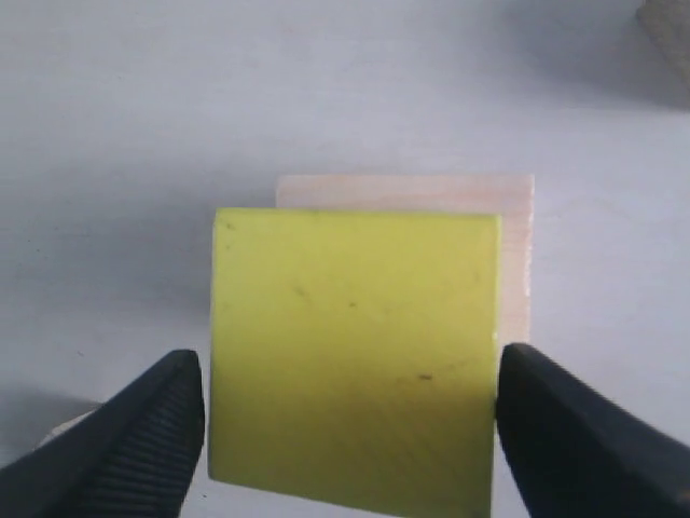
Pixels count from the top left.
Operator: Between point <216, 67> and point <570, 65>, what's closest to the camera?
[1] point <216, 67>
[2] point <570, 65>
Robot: 2
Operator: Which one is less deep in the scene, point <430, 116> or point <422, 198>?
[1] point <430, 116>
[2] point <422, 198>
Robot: 2
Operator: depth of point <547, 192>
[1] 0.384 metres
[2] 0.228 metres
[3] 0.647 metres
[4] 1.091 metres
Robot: 2
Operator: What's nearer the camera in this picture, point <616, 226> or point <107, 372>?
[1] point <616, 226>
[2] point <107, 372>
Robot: 1
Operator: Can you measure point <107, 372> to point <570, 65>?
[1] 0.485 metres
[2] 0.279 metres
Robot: 2
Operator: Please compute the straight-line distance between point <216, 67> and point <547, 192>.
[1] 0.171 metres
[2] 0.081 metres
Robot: 1
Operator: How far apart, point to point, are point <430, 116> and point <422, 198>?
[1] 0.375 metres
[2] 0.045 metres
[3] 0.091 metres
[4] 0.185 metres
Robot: 3
